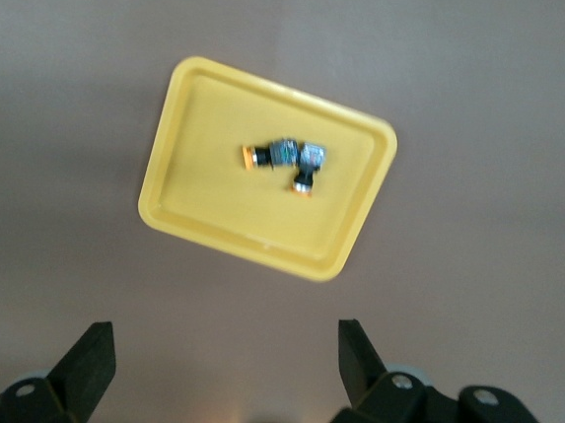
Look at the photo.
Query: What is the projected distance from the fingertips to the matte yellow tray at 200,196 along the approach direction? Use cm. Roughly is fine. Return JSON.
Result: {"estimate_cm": 44}
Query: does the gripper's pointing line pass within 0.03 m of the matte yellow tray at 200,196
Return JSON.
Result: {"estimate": false}
